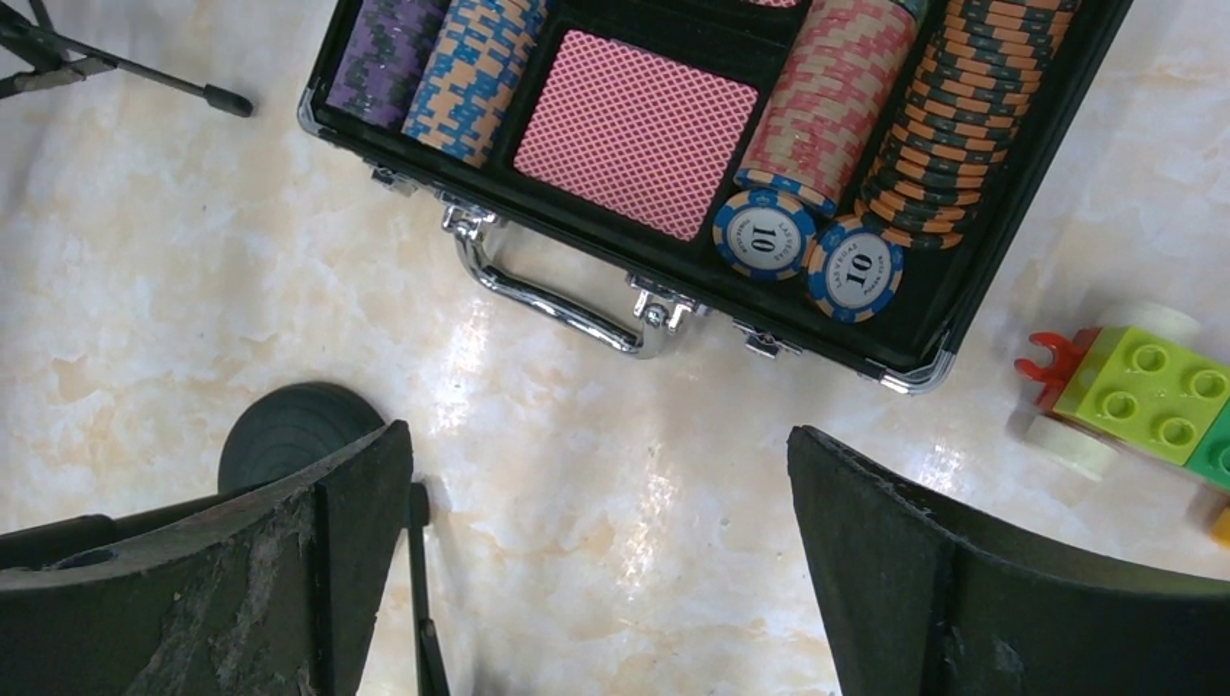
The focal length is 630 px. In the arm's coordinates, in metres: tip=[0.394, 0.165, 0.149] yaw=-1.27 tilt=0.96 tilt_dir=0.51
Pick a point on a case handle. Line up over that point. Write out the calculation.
Case handle: pixel (467, 221)
Where the gripper would land: (690, 417)
Error right in the image ≈ -0.090 m
Error up in the image ≈ 0.084 m
Image right, in the arm's axes = (cos(yaw), sin(yaw)) = (cos(-1.27), sin(-1.27)) = (0.296, -0.955)
Image up, in the arm's axes = (-sin(yaw), cos(yaw)) = (0.955, 0.296)
Move = error right × image right + error up × image up = -0.090 × (0.296, -0.955) + 0.084 × (0.955, 0.296) = (0.054, 0.111) m
New position = tip + move = (0.394, 0.165) + (0.054, 0.111) = (0.448, 0.276) m
Length of the move = √(0.054² + 0.111²) = 0.123 m
Lined up before moving (within 0.02 m)? 0.123 ≥ 0.02, so no
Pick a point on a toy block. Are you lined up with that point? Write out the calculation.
Toy block: pixel (1146, 392)
Where the gripper would land: (690, 417)
Error right in the image ≈ 0.148 m
Error up in the image ≈ 0.012 m
Image right, in the arm's axes = (cos(yaw), sin(yaw)) = (cos(-1.27), sin(-1.27)) = (0.296, -0.955)
Image up, in the arm's axes = (-sin(yaw), cos(yaw)) = (0.955, 0.296)
Move = error right × image right + error up × image up = 0.148 × (0.296, -0.955) + 0.012 × (0.955, 0.296) = (0.055, -0.138) m
New position = tip + move = (0.394, 0.165) + (0.055, -0.138) = (0.449, 0.027) m
Length of the move = √(0.055² + (-0.138)²) = 0.149 m
Lined up (within 0.02 m)? 0.149 ≥ 0.02, so no
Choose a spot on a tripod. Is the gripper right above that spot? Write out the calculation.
Tripod: pixel (32, 39)
Where the gripper would land: (690, 417)
Error right in the image ≈ -0.331 m
Error up in the image ≈ 0.192 m
Image right, in the arm's axes = (cos(yaw), sin(yaw)) = (cos(-1.27), sin(-1.27)) = (0.296, -0.955)
Image up, in the arm's axes = (-sin(yaw), cos(yaw)) = (0.955, 0.296)
Move = error right × image right + error up × image up = -0.331 × (0.296, -0.955) + 0.192 × (0.955, 0.296) = (0.085, 0.373) m
New position = tip + move = (0.394, 0.165) + (0.085, 0.373) = (0.479, 0.538) m
Length of the move = √(0.085² + 0.373²) = 0.383 m
Lined up (within 0.02 m)? 0.383 ≥ 0.02, so no
